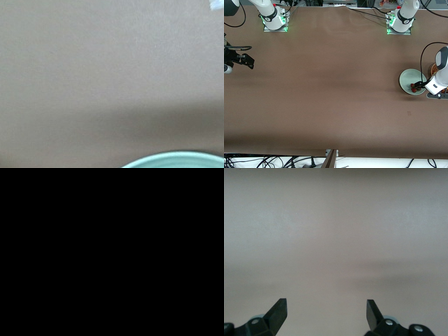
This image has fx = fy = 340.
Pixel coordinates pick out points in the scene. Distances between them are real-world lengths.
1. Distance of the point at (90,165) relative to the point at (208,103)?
Straight line: 116 millimeters.
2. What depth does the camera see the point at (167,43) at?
It's roughly 274 millimeters from the lens.
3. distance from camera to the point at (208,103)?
269 millimeters or so.
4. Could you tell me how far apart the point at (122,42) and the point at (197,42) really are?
About 61 millimeters apart.
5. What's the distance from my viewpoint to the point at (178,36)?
Somewhere near 272 millimeters.
